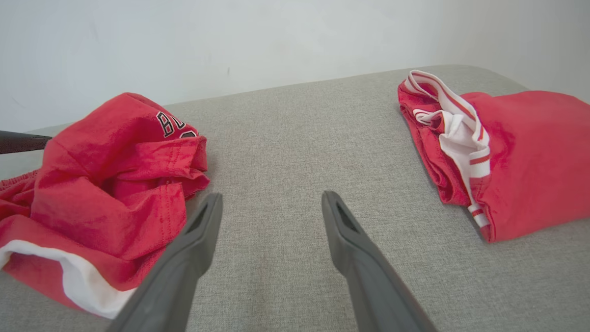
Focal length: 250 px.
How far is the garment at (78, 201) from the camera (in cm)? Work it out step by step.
True span ≈ 16.5 cm
Edges: (19, 280), (153, 103)
Apparent span = √((153 − 19)² + (280 − 103)²) = 222 px
Distance from the camera = focal length × true span ÷ apparent span = 250 × 16.5 ÷ 222 = 18.6 cm
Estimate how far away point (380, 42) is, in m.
0.521
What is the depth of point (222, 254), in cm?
18.8
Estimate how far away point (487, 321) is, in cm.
13.7
